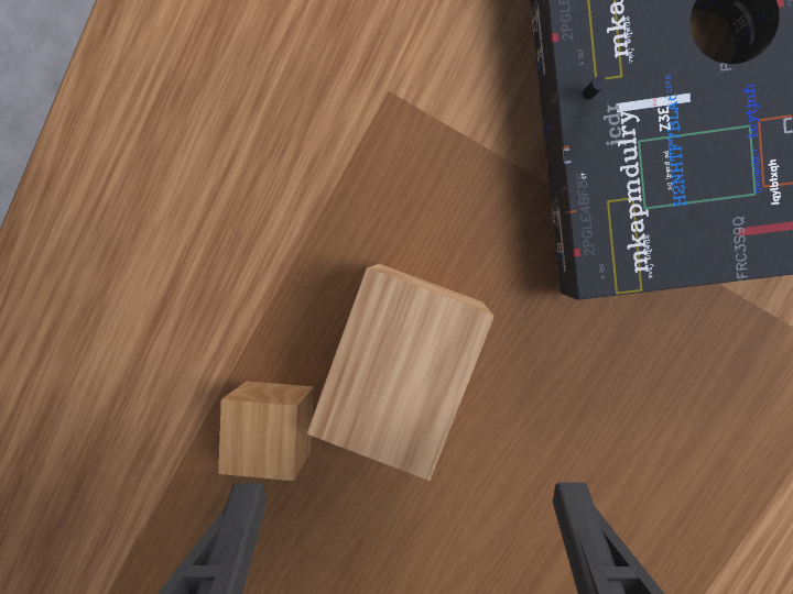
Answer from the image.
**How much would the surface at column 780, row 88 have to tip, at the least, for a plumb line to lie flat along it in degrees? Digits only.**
90

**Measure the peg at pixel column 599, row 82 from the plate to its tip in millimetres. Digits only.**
13

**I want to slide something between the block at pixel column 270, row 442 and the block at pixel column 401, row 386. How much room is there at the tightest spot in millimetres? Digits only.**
7

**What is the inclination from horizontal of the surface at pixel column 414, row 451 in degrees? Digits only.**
0

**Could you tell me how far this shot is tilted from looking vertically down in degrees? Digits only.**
6

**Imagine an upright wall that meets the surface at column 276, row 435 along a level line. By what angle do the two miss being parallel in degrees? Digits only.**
90

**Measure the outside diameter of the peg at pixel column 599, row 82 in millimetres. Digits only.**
5

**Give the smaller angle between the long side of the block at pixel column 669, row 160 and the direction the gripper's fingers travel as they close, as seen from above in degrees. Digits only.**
83

